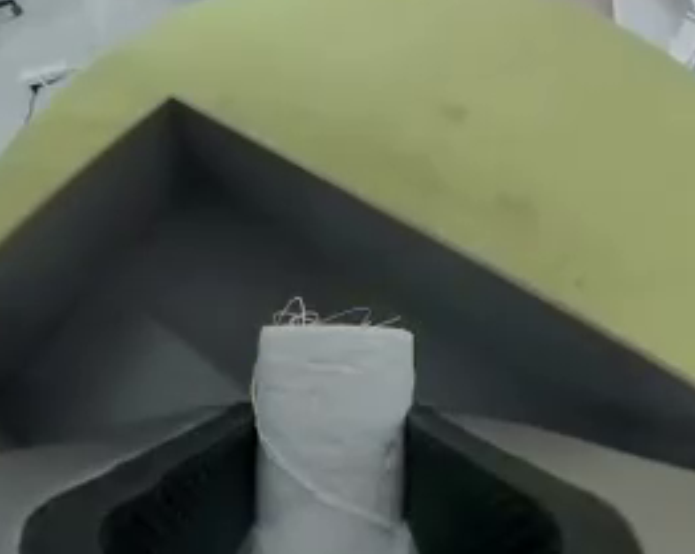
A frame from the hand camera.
What is the true 3D distance from the surface at (606, 208) to the small white spool @ (335, 449), in cm?

~20.5 cm

What is the true 3D distance from the surface at (651, 173) to the surface at (338, 27), in cm?

~24.6 cm

What is the true 3D distance from the surface at (391, 398) to the surface at (534, 157), in cm?

~18.6 cm

What is the true 3D distance from the surface at (133, 75) to the surface at (568, 110), in cm?

~30.9 cm

